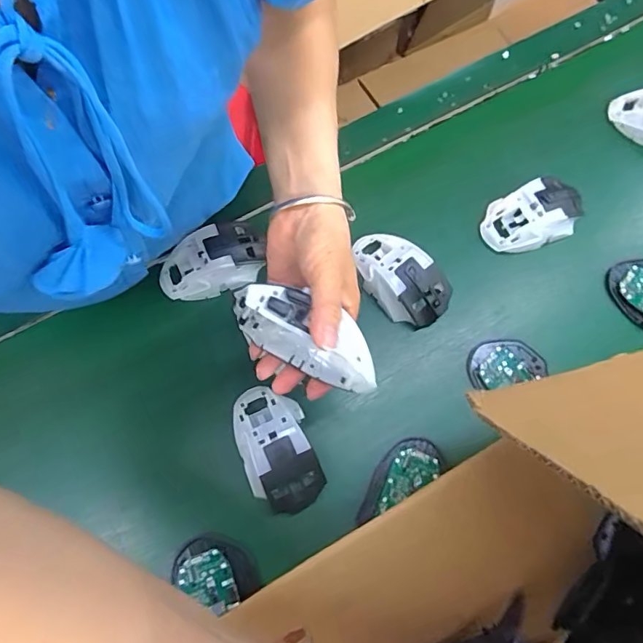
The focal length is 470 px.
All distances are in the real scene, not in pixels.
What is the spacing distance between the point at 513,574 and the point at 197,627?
0.26 m

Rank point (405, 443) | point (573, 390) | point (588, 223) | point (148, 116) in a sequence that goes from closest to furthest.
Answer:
1. point (148, 116)
2. point (573, 390)
3. point (405, 443)
4. point (588, 223)

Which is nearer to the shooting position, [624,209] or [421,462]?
[421,462]

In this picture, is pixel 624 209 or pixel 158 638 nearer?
pixel 158 638

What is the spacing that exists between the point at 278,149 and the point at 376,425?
269 millimetres

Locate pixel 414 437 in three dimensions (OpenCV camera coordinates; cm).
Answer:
(9.0, 11.2, 45.9)

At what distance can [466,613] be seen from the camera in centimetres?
36.3

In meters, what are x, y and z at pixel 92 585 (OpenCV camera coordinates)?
(-0.114, 0.131, 0.235)

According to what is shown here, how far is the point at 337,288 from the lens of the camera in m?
0.31

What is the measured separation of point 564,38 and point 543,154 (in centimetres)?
18.6

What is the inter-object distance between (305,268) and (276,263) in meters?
0.04

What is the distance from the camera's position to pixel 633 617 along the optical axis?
0.37 m

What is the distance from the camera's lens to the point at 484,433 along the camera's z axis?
1.477ft

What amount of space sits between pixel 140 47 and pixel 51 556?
241mm

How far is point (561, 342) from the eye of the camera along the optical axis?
0.57 m

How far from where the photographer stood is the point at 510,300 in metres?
0.61

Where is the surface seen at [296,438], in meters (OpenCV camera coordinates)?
(-0.022, 0.105, 0.423)

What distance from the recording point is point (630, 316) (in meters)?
0.50

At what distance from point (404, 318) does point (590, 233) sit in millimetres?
245

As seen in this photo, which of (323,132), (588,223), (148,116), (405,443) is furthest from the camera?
(588,223)

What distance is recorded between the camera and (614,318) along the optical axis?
0.52 meters

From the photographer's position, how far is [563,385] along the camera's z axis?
41.1 cm

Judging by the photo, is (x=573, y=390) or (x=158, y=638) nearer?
(x=158, y=638)
